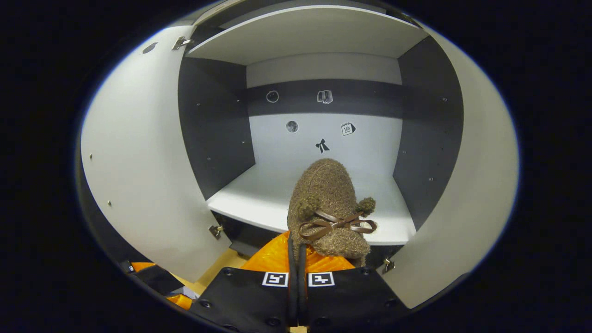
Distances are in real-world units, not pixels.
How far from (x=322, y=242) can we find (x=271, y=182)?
0.335 m

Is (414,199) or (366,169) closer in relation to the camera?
(414,199)

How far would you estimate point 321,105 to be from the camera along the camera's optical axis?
0.380 meters

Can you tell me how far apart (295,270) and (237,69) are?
0.544 meters

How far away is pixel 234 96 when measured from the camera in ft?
1.223

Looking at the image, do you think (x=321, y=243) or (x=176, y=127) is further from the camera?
(x=176, y=127)

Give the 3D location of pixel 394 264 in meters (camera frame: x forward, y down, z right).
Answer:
(0.186, 0.220, 0.200)

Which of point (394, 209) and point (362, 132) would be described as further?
point (362, 132)

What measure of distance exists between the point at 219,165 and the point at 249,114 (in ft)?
0.739

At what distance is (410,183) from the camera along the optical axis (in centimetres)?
26.4

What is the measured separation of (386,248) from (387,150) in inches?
12.27

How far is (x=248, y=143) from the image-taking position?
487 millimetres

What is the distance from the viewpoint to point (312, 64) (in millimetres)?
321

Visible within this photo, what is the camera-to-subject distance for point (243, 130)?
45.0 centimetres

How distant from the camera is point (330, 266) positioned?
78mm

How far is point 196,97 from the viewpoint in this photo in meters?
0.247

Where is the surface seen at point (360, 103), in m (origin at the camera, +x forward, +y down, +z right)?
(0.344, -0.208, 0.179)

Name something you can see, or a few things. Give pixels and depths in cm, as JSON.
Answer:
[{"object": "square black-and-white marker tags", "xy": [320, 279], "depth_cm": 5.8}, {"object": "calendar sticker", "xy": [348, 129], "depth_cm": 39.1}]
